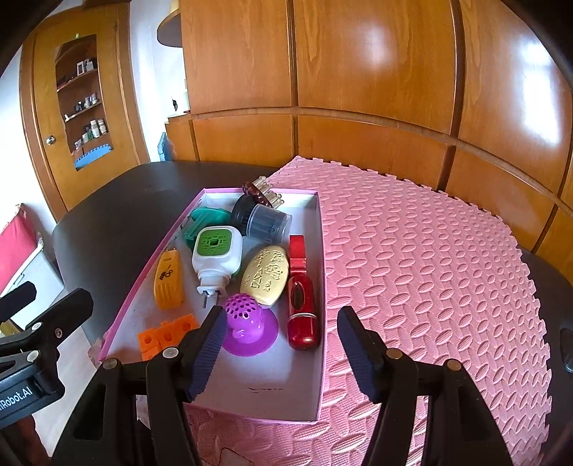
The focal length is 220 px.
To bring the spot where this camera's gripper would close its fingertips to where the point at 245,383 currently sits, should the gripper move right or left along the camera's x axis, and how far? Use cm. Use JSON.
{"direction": "left", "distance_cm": 3.1}

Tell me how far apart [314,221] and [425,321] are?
0.20 metres

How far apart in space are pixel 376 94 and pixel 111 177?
1.99 meters

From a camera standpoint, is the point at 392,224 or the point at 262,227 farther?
the point at 392,224

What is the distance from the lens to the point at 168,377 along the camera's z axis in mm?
58

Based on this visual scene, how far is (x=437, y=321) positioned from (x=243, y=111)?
25.29 inches

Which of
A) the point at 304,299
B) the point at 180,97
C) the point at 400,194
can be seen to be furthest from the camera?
the point at 180,97

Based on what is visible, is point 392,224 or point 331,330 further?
point 392,224

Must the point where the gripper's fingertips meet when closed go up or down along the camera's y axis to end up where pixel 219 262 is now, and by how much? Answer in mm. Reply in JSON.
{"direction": "up", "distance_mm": 24}

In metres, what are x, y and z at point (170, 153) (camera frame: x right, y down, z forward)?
(-0.476, -0.413, 0.789)

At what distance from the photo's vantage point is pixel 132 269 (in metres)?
0.29

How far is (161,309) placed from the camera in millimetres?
190

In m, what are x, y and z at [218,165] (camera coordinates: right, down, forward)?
(-0.197, -0.262, 0.625)

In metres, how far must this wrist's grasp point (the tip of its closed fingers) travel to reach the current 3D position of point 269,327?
0.06

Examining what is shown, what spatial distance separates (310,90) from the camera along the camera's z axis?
416 mm

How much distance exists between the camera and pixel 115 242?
0.36m

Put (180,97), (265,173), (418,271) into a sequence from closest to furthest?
(418,271), (265,173), (180,97)

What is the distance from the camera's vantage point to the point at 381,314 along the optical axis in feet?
0.67

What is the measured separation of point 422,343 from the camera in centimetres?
17.3

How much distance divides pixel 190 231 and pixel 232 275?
0.276 feet

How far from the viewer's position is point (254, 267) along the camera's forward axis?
0.21m

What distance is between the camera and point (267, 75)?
0.42 m

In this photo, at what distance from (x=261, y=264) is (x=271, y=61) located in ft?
1.67

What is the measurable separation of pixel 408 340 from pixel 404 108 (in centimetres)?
44.9

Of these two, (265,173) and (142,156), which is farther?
(142,156)

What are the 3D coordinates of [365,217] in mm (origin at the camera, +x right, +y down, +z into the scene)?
(132, -52, 329)

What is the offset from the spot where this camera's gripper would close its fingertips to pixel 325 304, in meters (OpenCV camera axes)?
(0.035, 0.009, 0.048)
